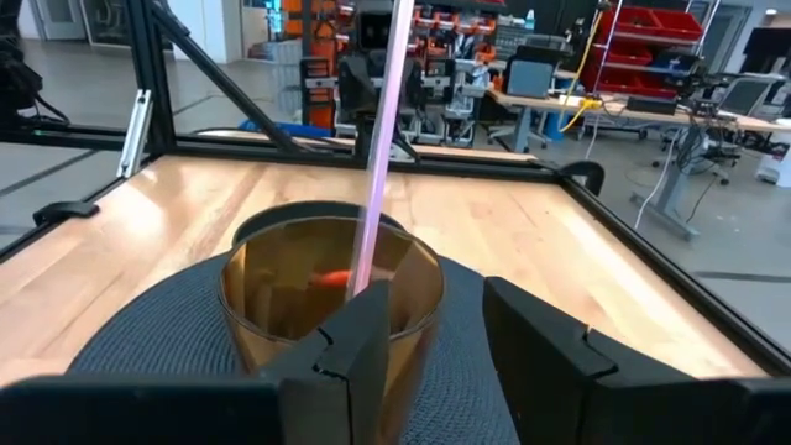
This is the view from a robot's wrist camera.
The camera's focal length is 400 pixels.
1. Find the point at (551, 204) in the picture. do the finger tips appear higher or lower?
lower
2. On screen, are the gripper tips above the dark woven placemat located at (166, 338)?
yes
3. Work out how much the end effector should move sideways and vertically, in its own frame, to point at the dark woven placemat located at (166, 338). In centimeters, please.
left: 19.8 centimeters and down: 14.3 centimeters
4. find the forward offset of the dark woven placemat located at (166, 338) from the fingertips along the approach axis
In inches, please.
~6.8 inches
